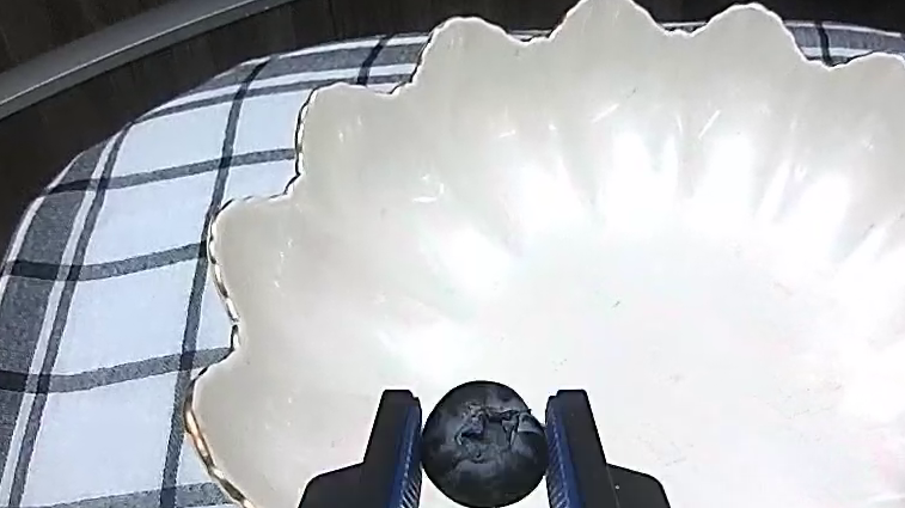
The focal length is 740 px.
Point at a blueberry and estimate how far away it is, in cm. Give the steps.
Location: (487, 446)
Endpoints: (438, 403), (529, 493)
Apparent size = √((529 - 438)² + (493 - 403)²) = 128 px
Real size ≈ 2.1 cm
Depth = focal length × real size / apparent size = 740 × 2.1 / 128 = 12.1 cm
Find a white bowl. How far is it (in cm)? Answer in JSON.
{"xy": [729, 249], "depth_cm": 27.9}
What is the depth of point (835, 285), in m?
0.262
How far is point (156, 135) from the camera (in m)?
0.341
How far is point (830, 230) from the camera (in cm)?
27.2
